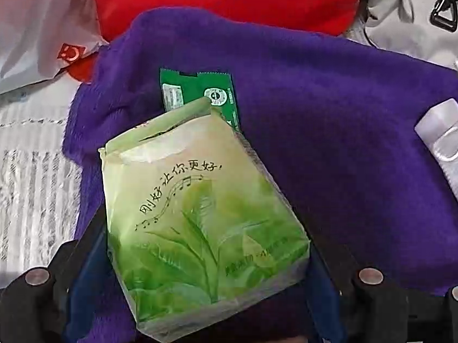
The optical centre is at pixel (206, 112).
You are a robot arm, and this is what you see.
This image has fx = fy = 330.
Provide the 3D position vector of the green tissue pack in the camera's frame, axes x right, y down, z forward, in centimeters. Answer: (0.0, 2.6, 9.5)
